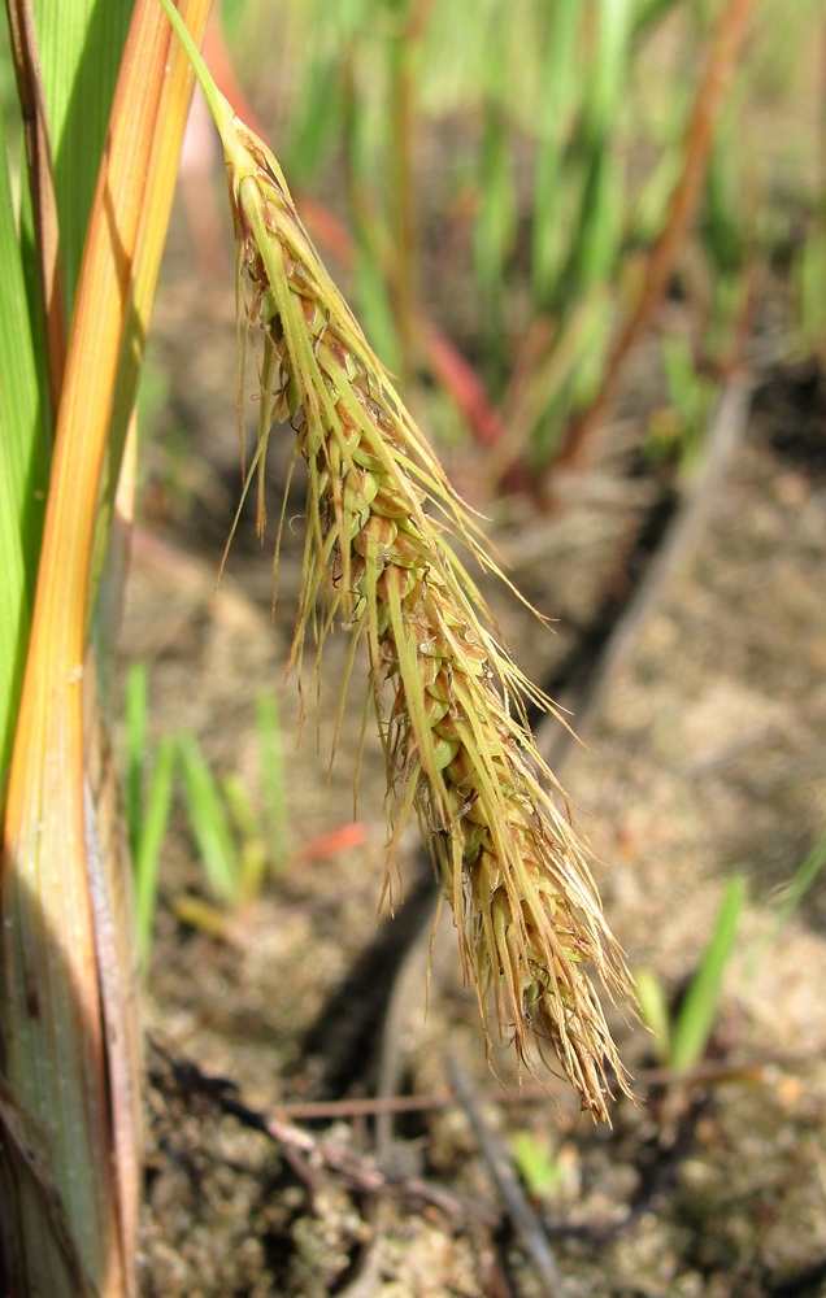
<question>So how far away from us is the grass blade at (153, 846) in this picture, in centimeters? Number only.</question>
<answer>11.2</answer>
